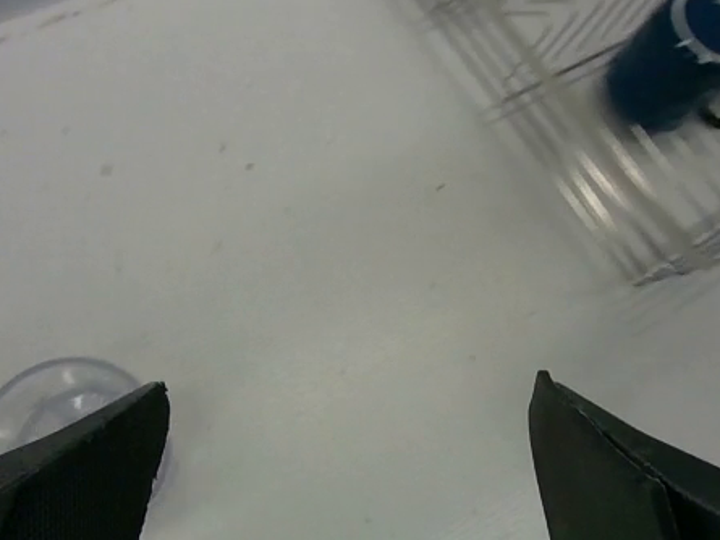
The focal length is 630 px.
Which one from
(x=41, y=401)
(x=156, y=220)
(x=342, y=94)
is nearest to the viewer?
(x=41, y=401)

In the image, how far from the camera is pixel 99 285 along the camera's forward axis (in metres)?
0.461

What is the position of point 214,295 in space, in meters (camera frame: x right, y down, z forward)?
(-0.107, 0.019, 0.470)

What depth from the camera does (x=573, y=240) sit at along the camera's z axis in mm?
532

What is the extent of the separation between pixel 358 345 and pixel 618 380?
0.695 feet

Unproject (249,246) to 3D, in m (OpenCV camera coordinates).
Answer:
(-0.084, -0.017, 0.488)

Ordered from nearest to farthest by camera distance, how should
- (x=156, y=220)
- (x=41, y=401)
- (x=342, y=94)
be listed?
(x=41, y=401) → (x=156, y=220) → (x=342, y=94)

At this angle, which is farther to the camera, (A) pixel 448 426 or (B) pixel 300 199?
(B) pixel 300 199

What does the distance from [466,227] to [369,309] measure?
11.0 centimetres

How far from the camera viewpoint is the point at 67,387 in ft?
1.419

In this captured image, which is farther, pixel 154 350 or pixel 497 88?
pixel 497 88

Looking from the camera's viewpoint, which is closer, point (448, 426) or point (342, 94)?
point (448, 426)

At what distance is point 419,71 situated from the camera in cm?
57.0

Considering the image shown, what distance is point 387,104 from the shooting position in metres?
0.552

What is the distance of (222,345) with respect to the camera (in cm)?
45.8

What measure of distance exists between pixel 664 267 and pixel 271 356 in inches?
13.43

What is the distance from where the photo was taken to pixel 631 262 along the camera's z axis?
0.532m

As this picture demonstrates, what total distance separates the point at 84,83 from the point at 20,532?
0.497 meters

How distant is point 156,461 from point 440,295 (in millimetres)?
373

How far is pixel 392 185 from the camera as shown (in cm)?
52.5

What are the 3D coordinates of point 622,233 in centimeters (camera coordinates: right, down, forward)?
(22.7, -3.1, 54.1)

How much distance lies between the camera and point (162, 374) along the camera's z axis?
1.458 ft

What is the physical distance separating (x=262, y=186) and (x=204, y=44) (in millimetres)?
141
